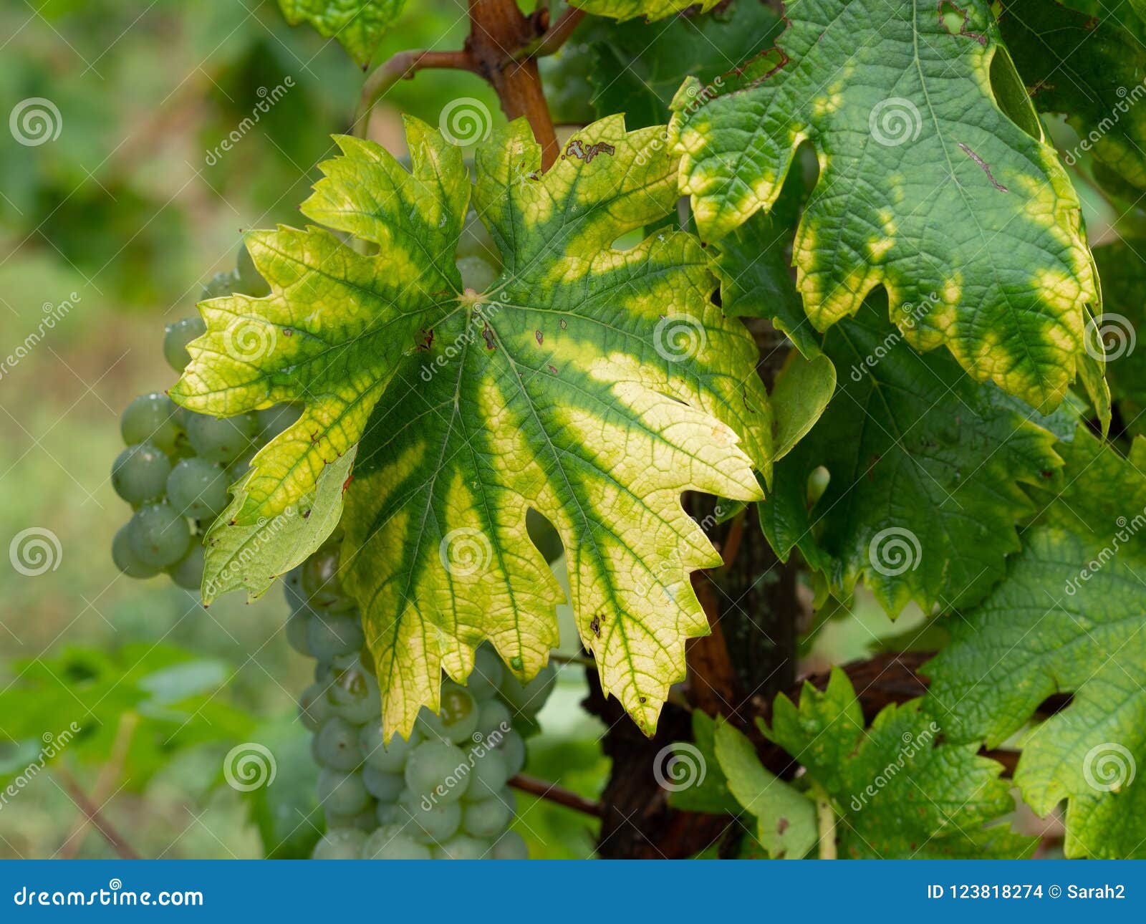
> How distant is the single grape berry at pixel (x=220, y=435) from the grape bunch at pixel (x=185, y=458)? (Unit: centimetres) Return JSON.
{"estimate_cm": 1.9}
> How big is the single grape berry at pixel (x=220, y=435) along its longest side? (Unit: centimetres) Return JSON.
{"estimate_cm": 1.5}
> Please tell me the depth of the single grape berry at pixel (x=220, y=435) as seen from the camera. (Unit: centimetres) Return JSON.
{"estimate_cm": 35.9}
